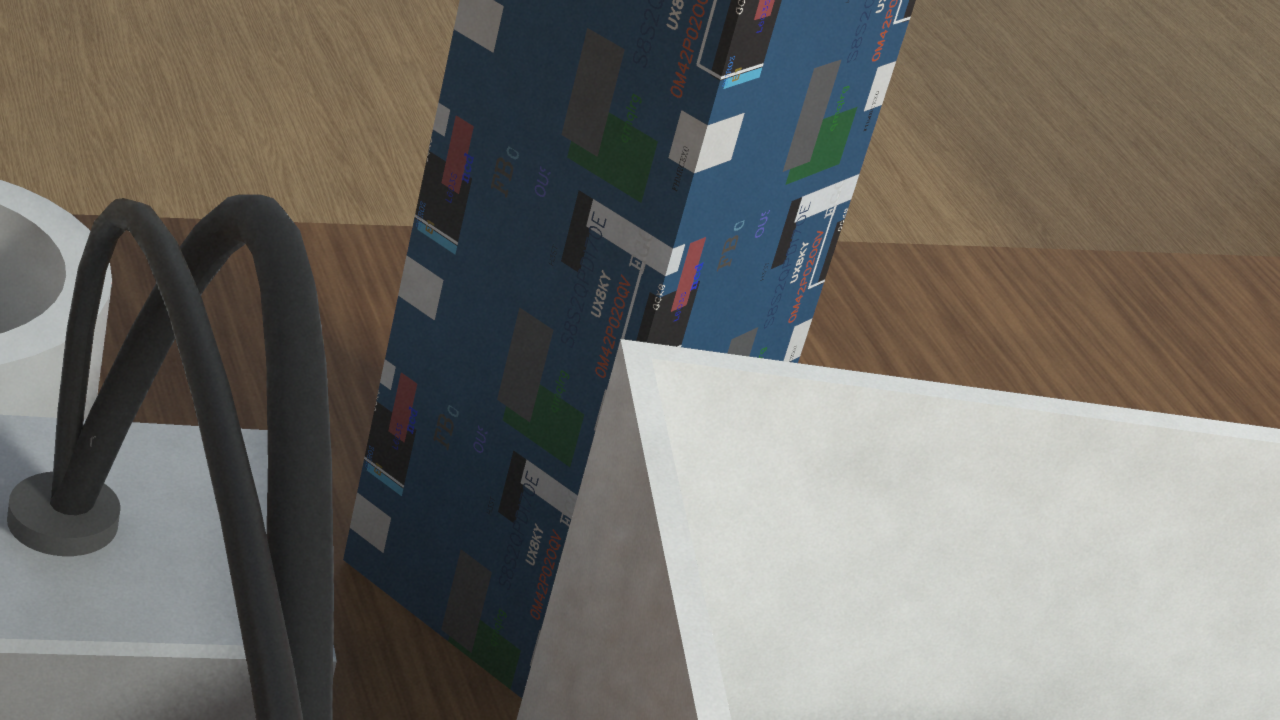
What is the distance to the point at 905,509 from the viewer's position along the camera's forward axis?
1.640 feet

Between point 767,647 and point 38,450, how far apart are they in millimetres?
173

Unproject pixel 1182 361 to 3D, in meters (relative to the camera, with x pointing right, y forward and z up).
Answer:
(0.191, 0.784, -0.001)

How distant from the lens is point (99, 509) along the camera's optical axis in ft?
1.580

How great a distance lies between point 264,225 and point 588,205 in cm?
12.7

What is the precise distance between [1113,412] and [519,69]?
153 mm

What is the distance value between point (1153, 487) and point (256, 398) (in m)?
0.260

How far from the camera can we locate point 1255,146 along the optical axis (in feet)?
8.459

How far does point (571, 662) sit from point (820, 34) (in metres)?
0.146

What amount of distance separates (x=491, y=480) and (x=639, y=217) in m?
0.088

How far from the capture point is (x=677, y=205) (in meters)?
0.474

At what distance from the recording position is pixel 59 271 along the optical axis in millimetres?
586

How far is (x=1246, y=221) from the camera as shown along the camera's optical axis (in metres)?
2.395

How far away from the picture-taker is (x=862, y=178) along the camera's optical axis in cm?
226.0

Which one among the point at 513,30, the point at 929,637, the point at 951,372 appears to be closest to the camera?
the point at 513,30

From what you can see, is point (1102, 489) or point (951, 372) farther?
point (951, 372)

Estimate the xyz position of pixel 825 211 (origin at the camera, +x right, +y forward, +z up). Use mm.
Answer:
(44, 527, 35)

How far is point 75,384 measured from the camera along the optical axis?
0.467 m

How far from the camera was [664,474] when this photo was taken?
434mm

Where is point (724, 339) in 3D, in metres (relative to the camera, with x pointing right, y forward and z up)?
(0.020, 0.520, 0.005)

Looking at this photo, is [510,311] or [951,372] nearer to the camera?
[510,311]

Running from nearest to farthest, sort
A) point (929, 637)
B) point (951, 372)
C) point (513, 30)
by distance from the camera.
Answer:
point (513, 30), point (929, 637), point (951, 372)
